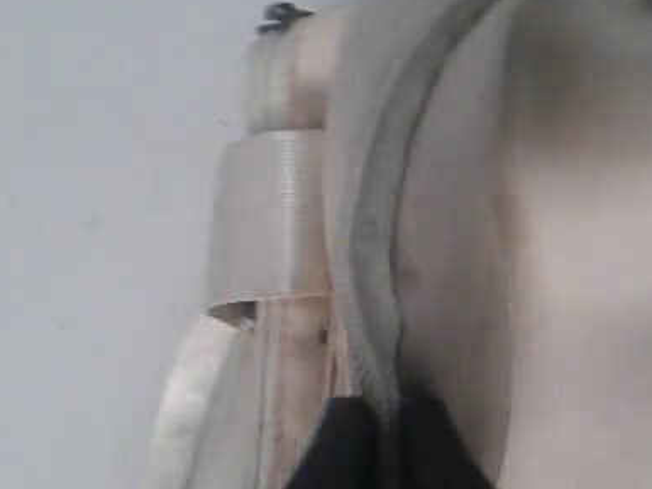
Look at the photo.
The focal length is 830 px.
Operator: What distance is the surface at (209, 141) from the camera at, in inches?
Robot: Roughly 14.1 in.
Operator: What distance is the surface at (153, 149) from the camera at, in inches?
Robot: Roughly 14.6 in.
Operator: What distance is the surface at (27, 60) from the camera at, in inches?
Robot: Roughly 16.4 in.
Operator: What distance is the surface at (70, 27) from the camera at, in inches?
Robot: Roughly 16.2 in.
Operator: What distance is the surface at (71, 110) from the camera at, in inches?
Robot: Roughly 15.6 in.
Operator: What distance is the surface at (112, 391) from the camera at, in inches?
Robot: Roughly 13.7 in.
